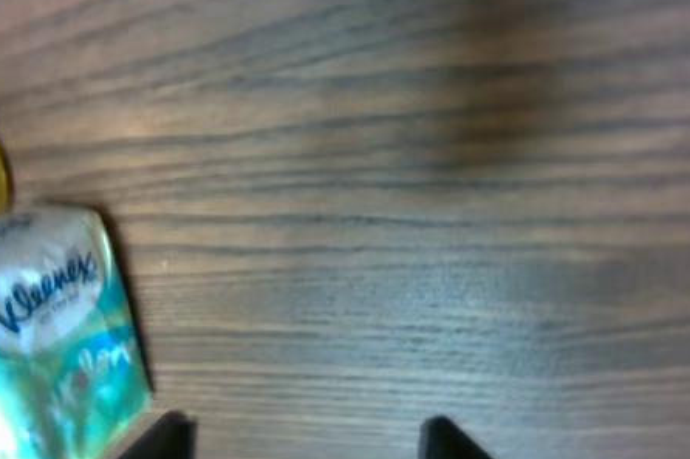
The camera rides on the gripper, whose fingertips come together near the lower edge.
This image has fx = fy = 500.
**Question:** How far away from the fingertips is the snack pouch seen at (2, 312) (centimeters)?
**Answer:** about 7.6 centimeters

